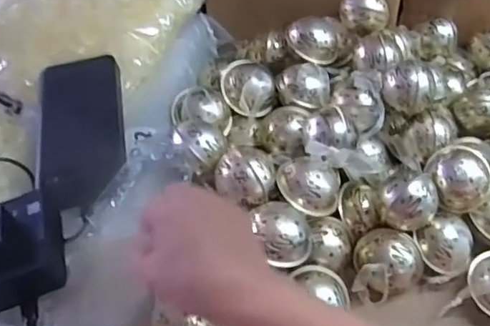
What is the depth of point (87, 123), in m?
0.50
